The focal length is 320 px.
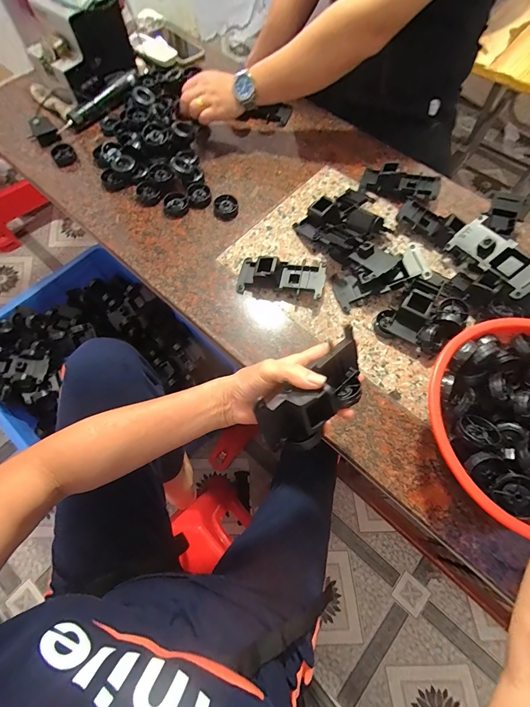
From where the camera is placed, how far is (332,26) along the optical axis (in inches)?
21.17

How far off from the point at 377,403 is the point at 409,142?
2.246 feet

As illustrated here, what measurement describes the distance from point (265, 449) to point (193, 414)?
74.0 centimetres

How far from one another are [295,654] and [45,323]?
896 millimetres

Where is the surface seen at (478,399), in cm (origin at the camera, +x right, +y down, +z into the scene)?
(29.1, 6.2, 43.9)

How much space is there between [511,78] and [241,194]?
1010 mm

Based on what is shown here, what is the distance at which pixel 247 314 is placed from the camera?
1.785 ft

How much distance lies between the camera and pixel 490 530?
1.392ft

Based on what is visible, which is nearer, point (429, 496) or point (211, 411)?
point (211, 411)

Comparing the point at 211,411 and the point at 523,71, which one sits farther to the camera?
the point at 523,71

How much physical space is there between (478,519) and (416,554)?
0.66m

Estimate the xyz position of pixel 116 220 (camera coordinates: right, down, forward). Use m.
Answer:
(-0.282, -0.253, 0.614)

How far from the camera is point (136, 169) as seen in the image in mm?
646

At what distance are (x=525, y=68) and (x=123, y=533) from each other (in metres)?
1.63

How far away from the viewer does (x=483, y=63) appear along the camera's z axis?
3.412ft

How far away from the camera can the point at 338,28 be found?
54.2 cm

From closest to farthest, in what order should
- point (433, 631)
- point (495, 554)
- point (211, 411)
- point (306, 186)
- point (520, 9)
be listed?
point (211, 411)
point (495, 554)
point (306, 186)
point (433, 631)
point (520, 9)

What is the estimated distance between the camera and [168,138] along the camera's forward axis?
2.123ft

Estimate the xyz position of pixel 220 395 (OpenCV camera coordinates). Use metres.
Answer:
(-0.049, 0.046, 0.351)

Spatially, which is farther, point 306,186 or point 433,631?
point 433,631

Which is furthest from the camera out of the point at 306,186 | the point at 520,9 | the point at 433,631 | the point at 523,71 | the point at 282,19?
the point at 520,9

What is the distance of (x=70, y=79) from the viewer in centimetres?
72.2

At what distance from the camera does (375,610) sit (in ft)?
2.99
